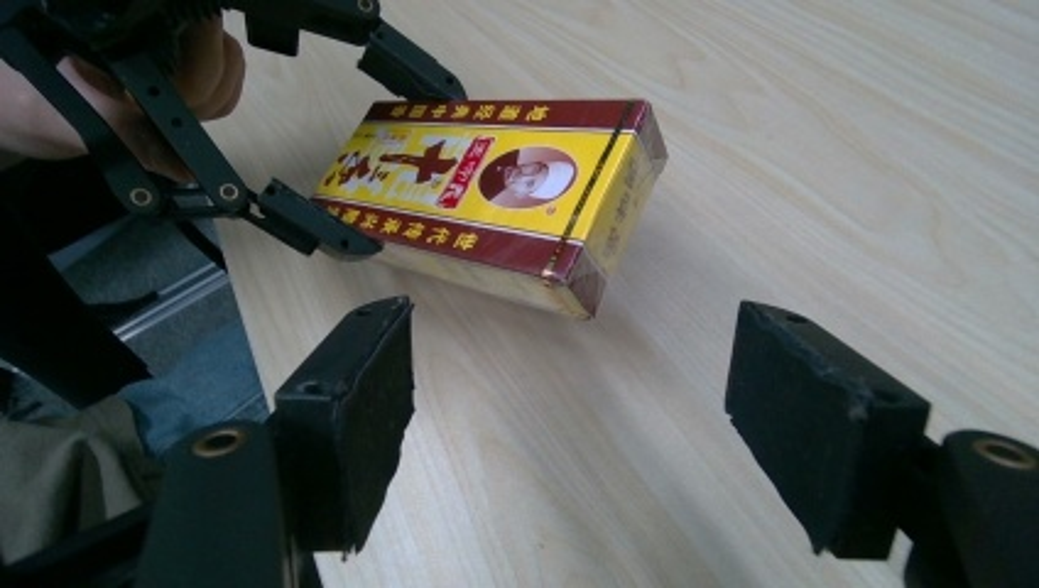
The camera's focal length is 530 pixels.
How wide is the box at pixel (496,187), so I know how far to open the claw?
Somewhere near 6.1 centimetres.
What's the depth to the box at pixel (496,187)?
It's roughly 15.8 centimetres from the lens.
